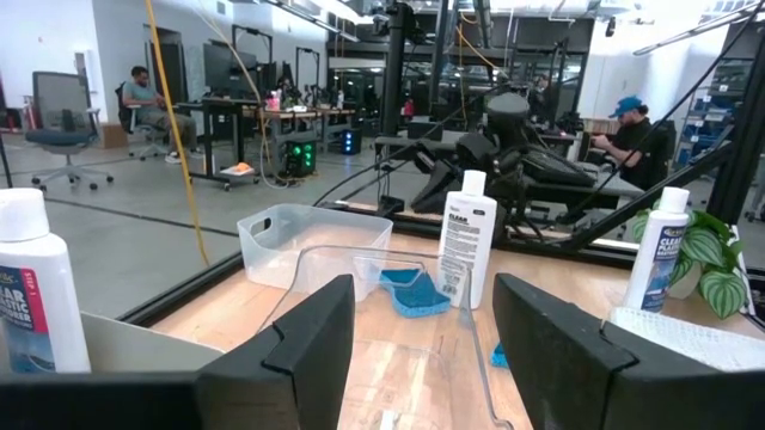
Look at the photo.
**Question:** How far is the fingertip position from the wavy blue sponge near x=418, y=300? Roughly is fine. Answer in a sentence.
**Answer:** From the fingertips, the distance to the wavy blue sponge near x=418, y=300 comes to 41 cm.

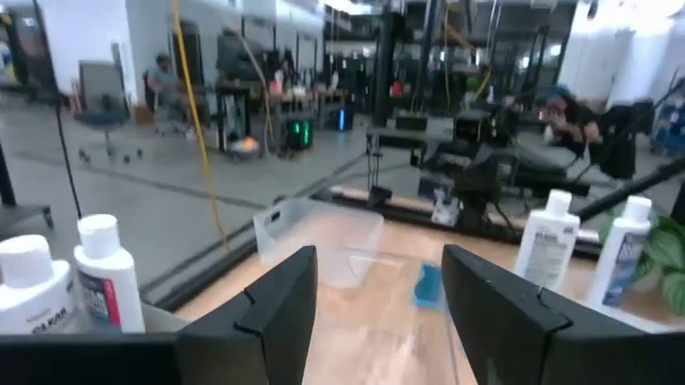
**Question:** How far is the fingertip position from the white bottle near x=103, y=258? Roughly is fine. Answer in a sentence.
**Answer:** From the fingertips, the distance to the white bottle near x=103, y=258 comes to 27 cm.

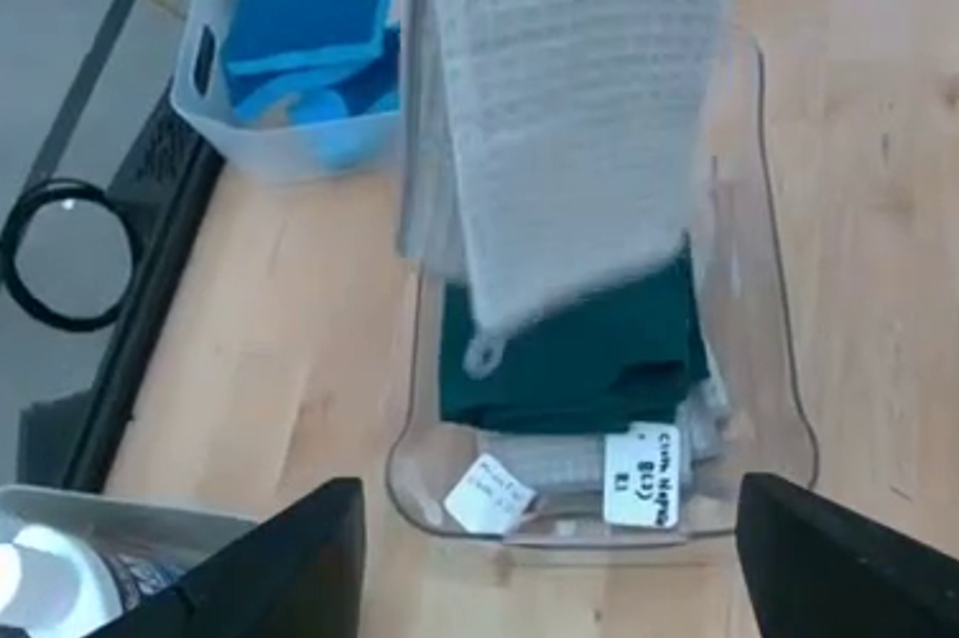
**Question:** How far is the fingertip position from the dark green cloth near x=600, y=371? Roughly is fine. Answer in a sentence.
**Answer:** From the fingertips, the distance to the dark green cloth near x=600, y=371 comes to 28 cm.

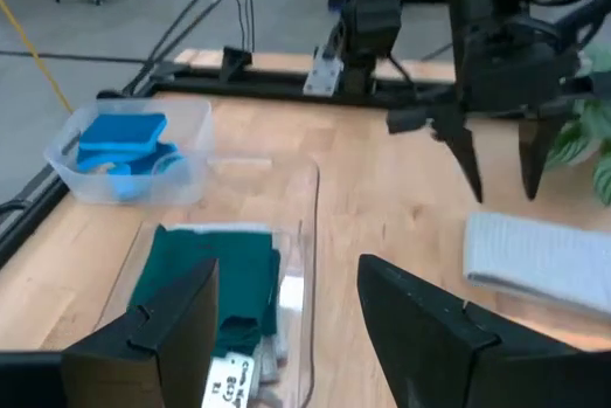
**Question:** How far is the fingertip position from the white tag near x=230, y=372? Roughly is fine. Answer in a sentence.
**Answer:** From the fingertips, the distance to the white tag near x=230, y=372 comes to 24 cm.

